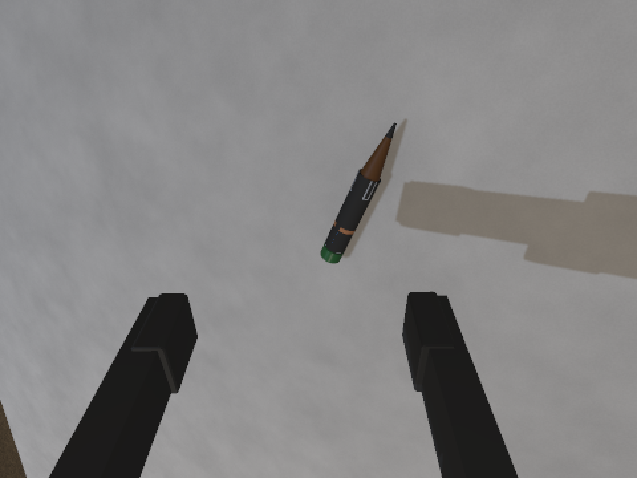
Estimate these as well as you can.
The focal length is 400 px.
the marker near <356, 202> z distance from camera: 20.7 centimetres.
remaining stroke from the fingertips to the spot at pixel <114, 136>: 17.2 centimetres.
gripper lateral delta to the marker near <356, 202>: Right 2.6 centimetres.
